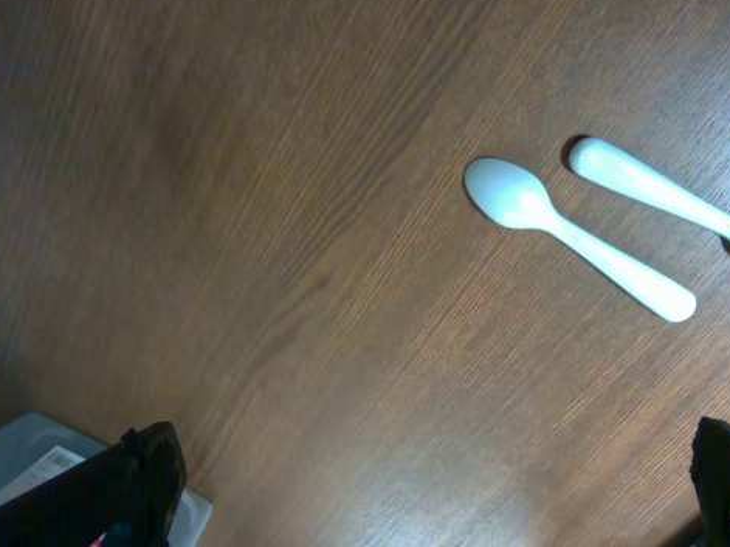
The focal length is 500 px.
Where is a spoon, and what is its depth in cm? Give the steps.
Position in the image: (507, 191)
Endpoints: (468, 168), (690, 315)
Apparent span = sqrt((690 - 468)^2 + (315 - 168)^2) = 266 px
Physical span: about 16.0 cm
Distance from the camera = focal length * physical span / apparent span = 500 * 16.0 / 266 = 30.1 cm
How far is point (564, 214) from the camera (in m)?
0.294
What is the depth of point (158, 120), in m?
0.300
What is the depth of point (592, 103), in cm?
27.1
